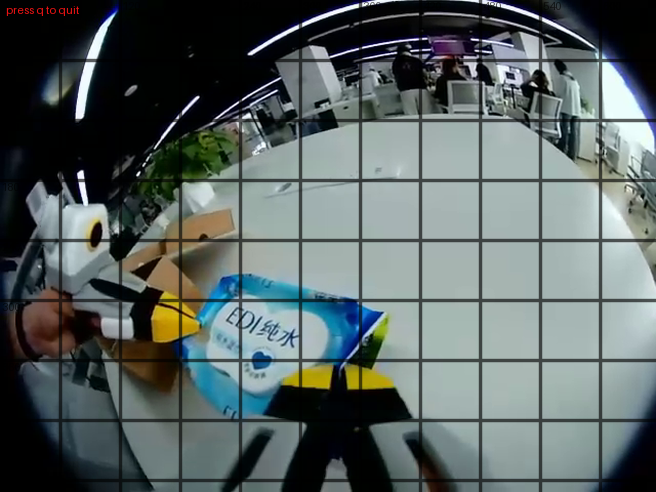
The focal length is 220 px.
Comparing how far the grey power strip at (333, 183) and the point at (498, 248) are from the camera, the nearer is the point at (498, 248).
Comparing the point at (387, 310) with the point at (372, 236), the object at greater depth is the point at (372, 236).
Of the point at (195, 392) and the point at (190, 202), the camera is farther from the point at (190, 202).
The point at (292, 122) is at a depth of 3.27 m.
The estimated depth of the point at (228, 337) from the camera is 0.15 m.
